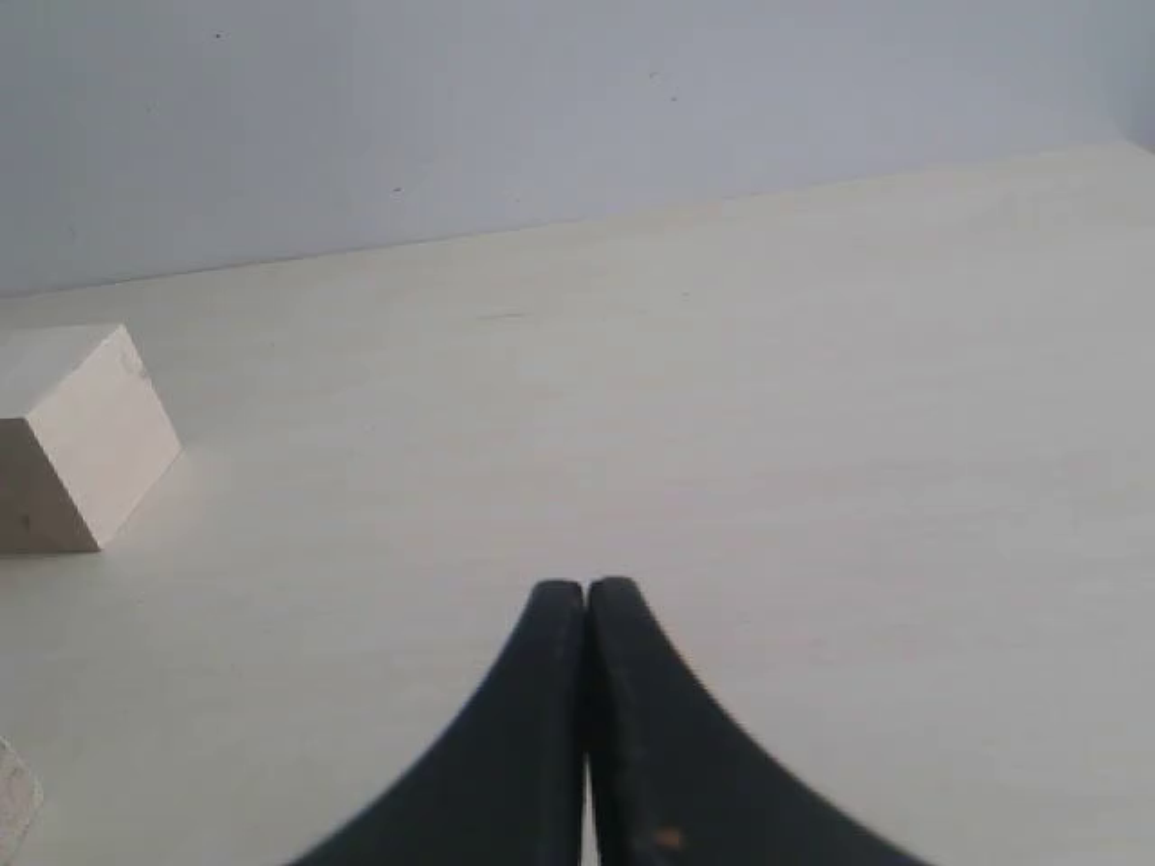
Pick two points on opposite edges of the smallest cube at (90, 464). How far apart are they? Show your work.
Actual span: about 11.0 cm
Endpoints: (90, 327), (90, 551)
Span in the image = 551 - 327 = 224 px
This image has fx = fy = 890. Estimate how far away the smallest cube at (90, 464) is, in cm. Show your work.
Distance = focal length * actual span / span in the image = 890 * 11.0 / 224 = 43.7 cm
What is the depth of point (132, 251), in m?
0.686
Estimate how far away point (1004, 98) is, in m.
0.652
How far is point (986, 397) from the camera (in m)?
0.445
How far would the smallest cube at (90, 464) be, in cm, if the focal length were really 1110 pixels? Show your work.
Distance = focal length * actual span / span in the image = 1110 * 11.0 / 224 = 54.5 cm
